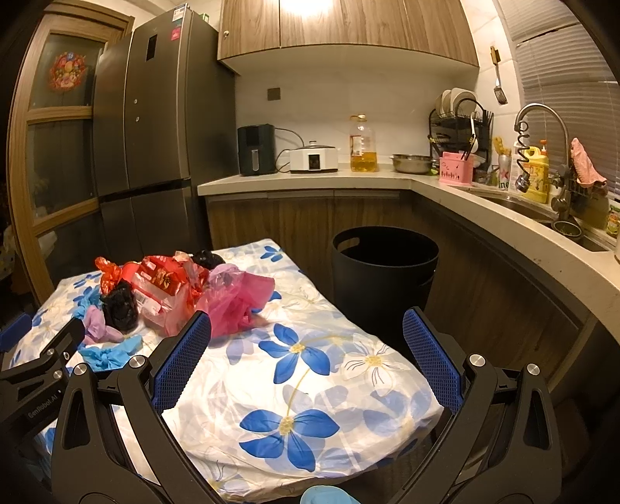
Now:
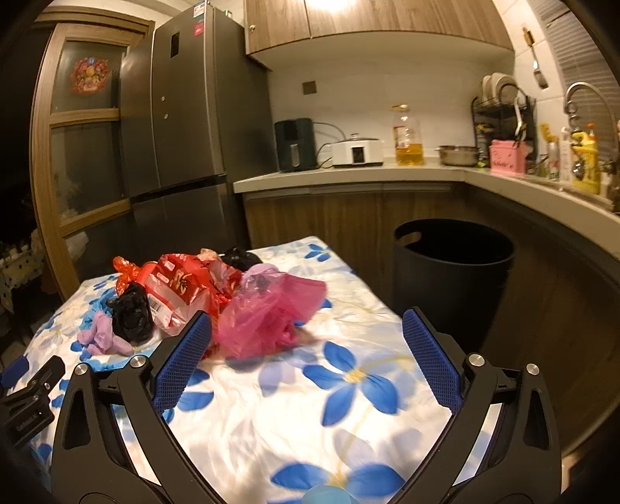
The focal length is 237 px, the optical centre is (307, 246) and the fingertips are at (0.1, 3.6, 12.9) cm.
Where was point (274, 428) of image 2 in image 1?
[239, 386]
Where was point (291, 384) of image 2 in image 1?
[251, 354]
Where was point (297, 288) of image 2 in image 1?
[253, 283]
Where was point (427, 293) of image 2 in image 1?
[359, 291]
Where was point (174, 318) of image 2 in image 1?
[163, 306]
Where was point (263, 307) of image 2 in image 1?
[228, 296]
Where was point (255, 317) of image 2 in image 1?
[223, 304]
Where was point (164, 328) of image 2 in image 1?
[149, 317]
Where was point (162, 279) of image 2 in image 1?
[146, 277]
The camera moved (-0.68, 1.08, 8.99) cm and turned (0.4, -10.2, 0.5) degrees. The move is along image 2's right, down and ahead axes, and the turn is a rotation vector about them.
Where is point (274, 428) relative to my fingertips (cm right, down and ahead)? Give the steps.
Same point in image 1: (239, 386)
Lens distortion: too large to triangulate
Estimated depth ≈ 16.4 cm
Right of the camera ≈ -3.0 cm
Down from the camera ≈ 16.4 cm
From the fingertips = (right, down, depth) - fingertips = (-3.0, 16.4, 16.4) - (0.1, 3.6, 12.9) = (-3.1, 12.8, 3.5) cm
Would the fingertips close on that exact spot? no
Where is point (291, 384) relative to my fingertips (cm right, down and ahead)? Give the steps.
Same point in image 1: (251, 354)
Lens distortion: too large to triangulate
Estimated depth ≈ 21.0 cm
Right of the camera ≈ -1.6 cm
Down from the camera ≈ 14.0 cm
From the fingertips = (right, down, depth) - fingertips = (-1.6, 14.0, 21.0) - (0.1, 3.6, 12.9) = (-1.7, 10.4, 8.1) cm
Would the fingertips close on that exact spot? no
